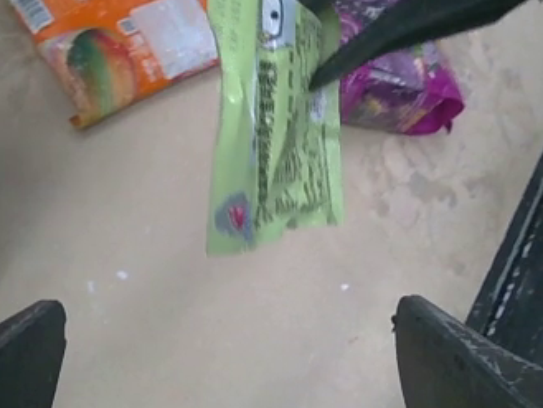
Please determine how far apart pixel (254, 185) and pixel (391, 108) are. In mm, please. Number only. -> 365
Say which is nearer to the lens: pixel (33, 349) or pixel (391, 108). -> pixel (33, 349)
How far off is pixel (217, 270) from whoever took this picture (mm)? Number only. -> 456
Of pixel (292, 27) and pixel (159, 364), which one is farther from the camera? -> pixel (159, 364)
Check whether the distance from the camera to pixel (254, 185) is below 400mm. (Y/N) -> Y.
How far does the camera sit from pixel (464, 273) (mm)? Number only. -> 529
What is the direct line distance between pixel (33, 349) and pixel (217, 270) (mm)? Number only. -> 331
